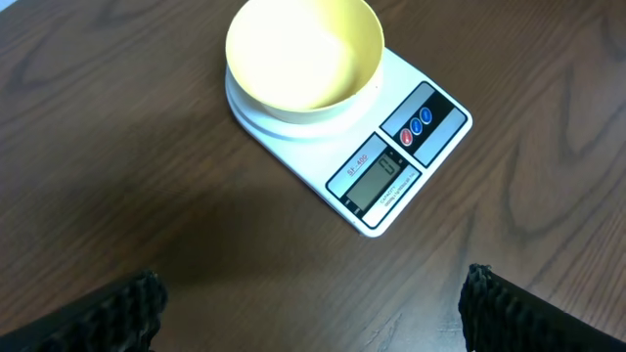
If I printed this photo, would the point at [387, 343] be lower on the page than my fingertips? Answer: yes
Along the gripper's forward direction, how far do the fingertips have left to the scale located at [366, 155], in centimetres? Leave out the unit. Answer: 18.2
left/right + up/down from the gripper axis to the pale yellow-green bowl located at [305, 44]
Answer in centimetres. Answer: left by 0.9; up by 5.3
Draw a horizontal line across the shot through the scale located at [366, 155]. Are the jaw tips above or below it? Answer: below
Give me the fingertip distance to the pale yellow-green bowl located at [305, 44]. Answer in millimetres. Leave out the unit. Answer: 242
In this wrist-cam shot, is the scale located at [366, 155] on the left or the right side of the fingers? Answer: right
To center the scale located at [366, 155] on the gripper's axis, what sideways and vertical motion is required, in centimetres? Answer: right by 4.4; down by 3.3
